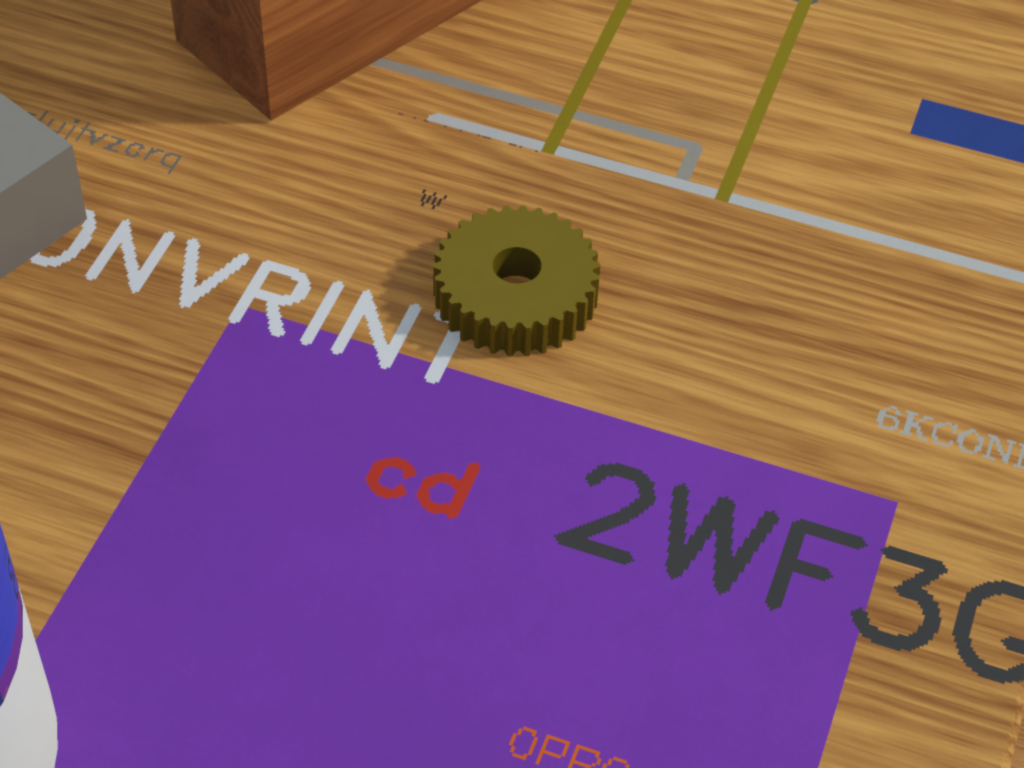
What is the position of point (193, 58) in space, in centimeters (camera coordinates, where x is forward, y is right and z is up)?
(50.4, -8.0, 8.2)

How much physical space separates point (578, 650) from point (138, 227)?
0.151m

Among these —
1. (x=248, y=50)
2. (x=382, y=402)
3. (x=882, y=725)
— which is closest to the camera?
(x=882, y=725)

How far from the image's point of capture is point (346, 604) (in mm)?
402

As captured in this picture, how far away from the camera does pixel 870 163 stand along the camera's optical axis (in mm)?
486

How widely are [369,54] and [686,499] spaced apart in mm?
151

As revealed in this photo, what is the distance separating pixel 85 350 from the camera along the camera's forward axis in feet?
1.453

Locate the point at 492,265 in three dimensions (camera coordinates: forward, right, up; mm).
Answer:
(450, -4, 27)

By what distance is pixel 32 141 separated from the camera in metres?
0.450

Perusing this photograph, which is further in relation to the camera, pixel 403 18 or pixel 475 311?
pixel 403 18

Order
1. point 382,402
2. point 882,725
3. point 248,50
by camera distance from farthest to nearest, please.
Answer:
1. point 248,50
2. point 382,402
3. point 882,725

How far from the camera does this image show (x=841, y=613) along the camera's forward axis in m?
0.404

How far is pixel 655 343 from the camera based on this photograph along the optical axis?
448 millimetres

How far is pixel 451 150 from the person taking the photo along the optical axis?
0.485 m

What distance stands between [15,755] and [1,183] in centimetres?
14.3

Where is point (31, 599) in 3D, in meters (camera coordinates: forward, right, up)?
(0.401, -0.096, -0.043)

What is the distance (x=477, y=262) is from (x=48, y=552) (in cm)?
11.4

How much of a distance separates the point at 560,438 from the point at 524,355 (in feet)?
0.079

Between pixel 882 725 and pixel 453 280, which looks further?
pixel 453 280

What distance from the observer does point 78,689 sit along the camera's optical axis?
0.389m

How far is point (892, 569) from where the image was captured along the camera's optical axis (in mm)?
411
